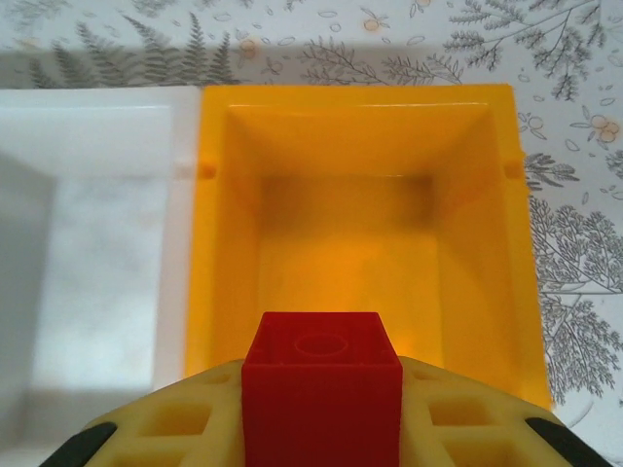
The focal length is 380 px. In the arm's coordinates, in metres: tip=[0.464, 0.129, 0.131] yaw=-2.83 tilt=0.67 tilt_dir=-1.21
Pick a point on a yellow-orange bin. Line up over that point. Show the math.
Yellow-orange bin: at (219, 243)
Spot straight below the gripper: (319, 377)
Offset right in the image ≈ -0.036 m
Offset up in the image ≈ 0.041 m
Image right, in the arm's axes = (cos(yaw), sin(yaw)) = (cos(-2.83), sin(-2.83)) = (-0.952, -0.307)
Image up, in the arm's axes = (-sin(yaw), cos(yaw)) = (0.307, -0.952)
Move = offset right × image right + offset up × image up = -0.036 × (-0.952, -0.307) + 0.041 × (0.307, -0.952) = (0.047, -0.028) m
New position = tip + move = (0.464, 0.129) + (0.047, -0.028) = (0.511, 0.101) m
Distance to move = √(0.047² + (-0.028)²) = 0.055 m
Lined up already (within 0.02 m)? 0.055 ≥ 0.02, so no
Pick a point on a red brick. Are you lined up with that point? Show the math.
Red brick: at (321, 375)
Spot straight below the gripper: (319, 377)
Offset right in the image ≈ 0.002 m
Offset up in the image ≈ 0.005 m
Image right, in the arm's axes = (cos(yaw), sin(yaw)) = (cos(-2.83), sin(-2.83)) = (-0.952, -0.307)
Image up, in the arm's axes = (-sin(yaw), cos(yaw)) = (0.307, -0.952)
Move = offset right × image right + offset up × image up = 0.002 × (-0.952, -0.307) + 0.005 × (0.307, -0.952) = (0.000, -0.005) m
New position = tip + move = (0.464, 0.129) + (0.000, -0.005) = (0.464, 0.124) m
Distance to move = √(0.000² + (-0.005)²) = 0.005 m
Lined up (within 0.02 m)? 0.005 < 0.02, so yes
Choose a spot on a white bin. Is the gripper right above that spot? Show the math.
White bin: at (97, 253)
Spot straight below the gripper: (319, 377)
Offset right in the image ≈ -0.127 m
Offset up in the image ≈ 0.052 m
Image right, in the arm's axes = (cos(yaw), sin(yaw)) = (cos(-2.83), sin(-2.83)) = (-0.952, -0.307)
Image up, in the arm's axes = (-sin(yaw), cos(yaw)) = (0.307, -0.952)
Move = offset right × image right + offset up × image up = -0.127 × (-0.952, -0.307) + 0.052 × (0.307, -0.952) = (0.137, -0.011) m
New position = tip + move = (0.464, 0.129) + (0.137, -0.011) = (0.601, 0.118) m
Distance to move = √(0.137² + (-0.011)²) = 0.137 m
Lined up (within 0.02 m)? 0.137 ≥ 0.02, so no
